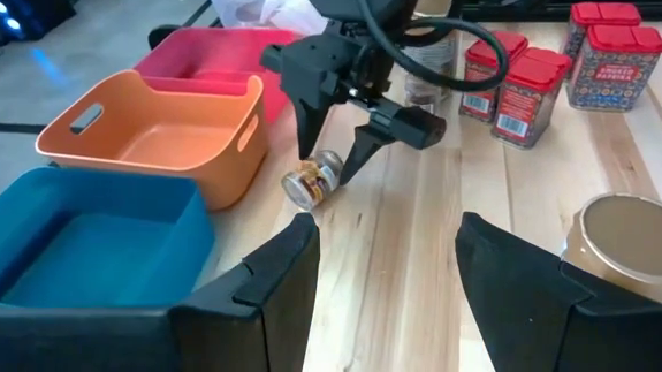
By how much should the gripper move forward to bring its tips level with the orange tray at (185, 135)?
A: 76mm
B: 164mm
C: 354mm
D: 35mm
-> C
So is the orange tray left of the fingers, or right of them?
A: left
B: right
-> A
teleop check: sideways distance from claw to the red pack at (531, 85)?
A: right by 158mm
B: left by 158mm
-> A
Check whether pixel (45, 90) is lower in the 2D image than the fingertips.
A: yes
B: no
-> B
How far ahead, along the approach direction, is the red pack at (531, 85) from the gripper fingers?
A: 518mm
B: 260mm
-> B
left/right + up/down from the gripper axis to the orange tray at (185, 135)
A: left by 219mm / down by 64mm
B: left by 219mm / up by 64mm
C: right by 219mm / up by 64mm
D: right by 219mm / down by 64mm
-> A
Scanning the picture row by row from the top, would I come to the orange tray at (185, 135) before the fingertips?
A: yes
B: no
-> A
